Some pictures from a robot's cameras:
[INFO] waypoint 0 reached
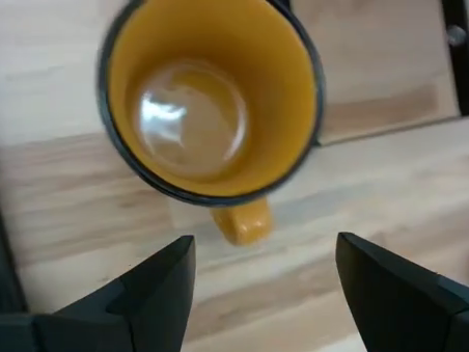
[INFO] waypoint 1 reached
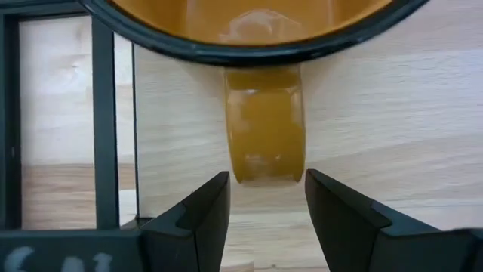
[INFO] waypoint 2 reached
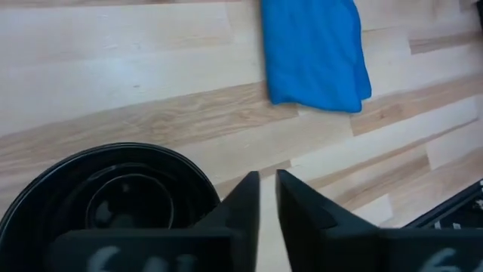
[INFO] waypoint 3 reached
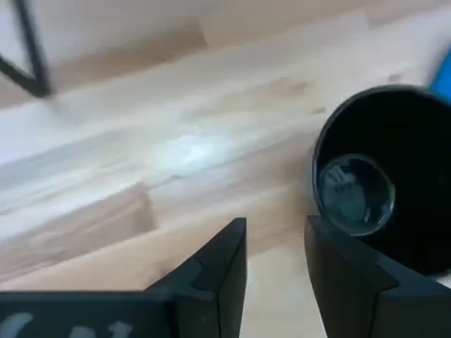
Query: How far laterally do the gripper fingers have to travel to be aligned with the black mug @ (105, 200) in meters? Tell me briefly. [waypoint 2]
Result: Best guess: 0.122 metres left.
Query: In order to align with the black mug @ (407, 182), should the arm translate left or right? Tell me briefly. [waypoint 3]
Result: Right, I think.
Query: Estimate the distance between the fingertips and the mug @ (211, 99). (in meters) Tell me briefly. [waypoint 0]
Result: My estimate: 0.162 metres.
